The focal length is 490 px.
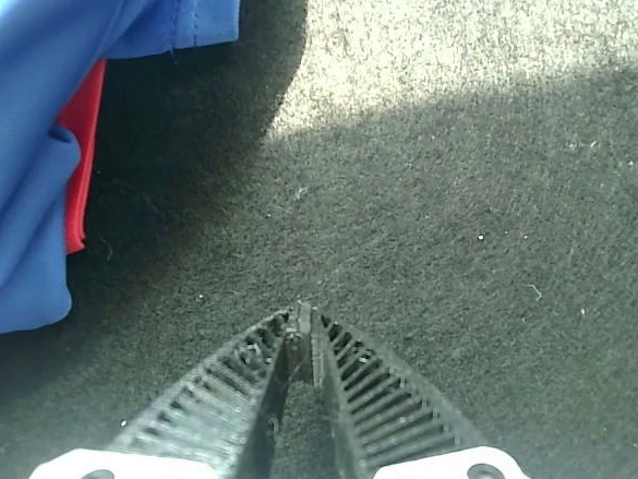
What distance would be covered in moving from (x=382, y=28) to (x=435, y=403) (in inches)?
4.94

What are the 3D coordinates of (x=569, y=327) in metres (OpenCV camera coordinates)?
(0.077, 0.027, 0.153)

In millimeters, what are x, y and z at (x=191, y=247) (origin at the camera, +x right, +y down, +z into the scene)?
(-42, 3, 165)

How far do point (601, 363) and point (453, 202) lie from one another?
6.6 centimetres

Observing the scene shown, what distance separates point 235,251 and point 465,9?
111 millimetres

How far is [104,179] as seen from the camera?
170 mm

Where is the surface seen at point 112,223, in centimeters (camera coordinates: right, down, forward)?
(-7.0, -0.6, 16.9)

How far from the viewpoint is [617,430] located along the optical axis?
0.149 meters

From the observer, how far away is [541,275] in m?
0.155

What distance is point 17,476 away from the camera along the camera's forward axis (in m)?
0.162

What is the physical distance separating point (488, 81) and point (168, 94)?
0.108m

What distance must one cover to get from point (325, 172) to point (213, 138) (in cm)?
4.0

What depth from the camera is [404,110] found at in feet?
0.538

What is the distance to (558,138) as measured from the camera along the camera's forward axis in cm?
15.8

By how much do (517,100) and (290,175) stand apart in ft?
0.254

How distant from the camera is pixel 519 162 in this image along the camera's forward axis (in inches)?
6.25

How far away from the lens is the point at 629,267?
153mm

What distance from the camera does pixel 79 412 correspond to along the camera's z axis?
0.163m
